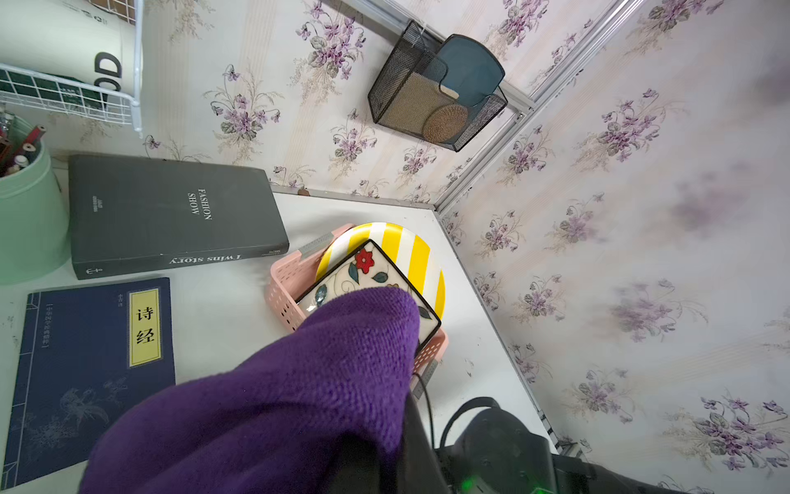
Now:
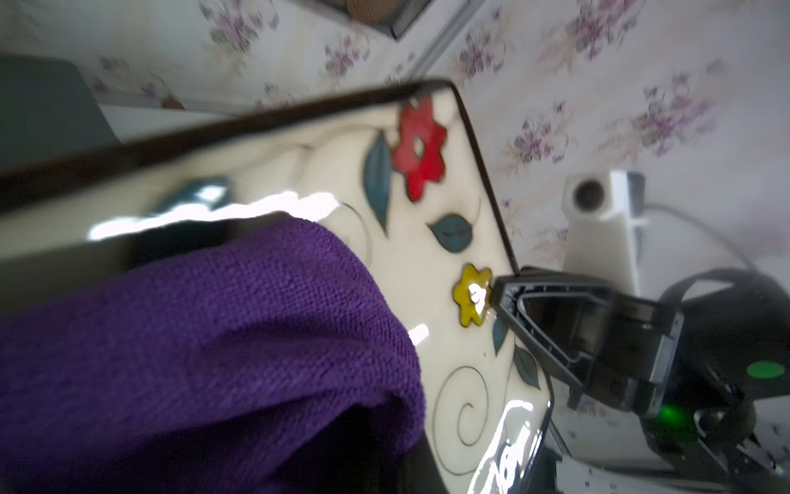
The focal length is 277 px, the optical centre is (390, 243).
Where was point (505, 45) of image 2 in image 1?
[546, 151]
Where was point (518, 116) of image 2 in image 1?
[562, 204]
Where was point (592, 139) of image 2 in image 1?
[634, 224]
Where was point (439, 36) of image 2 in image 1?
[491, 145]
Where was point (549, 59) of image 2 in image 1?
[585, 161]
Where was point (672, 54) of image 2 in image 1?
[697, 157]
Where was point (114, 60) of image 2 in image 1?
[281, 168]
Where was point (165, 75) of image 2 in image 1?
[304, 176]
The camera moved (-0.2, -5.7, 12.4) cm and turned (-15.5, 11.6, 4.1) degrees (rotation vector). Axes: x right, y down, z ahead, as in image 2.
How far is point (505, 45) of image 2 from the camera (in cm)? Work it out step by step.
Match in image 1: (546, 151)
Lens distortion: small, but non-square pixels can throw off triangulation
Depth: about 61.3 cm
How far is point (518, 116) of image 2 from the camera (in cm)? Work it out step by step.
Match in image 1: (562, 204)
Lens distortion: small
Without the rotation = (562, 204) rotated by (15.5, -11.6, -4.1) degrees = (496, 120)
Disparity in x = 496 - 518 = -22 px
Pixels from centre = 496 - 390 = 106 px
Depth = (focal length * move right - pixels from centre * move ahead) / disparity = (277 * (-0.2) - 106 * 12.4) / (-22) = (-55.4 - 1314.4) / (-22) = -1369.8 / (-22) = 62.3 cm
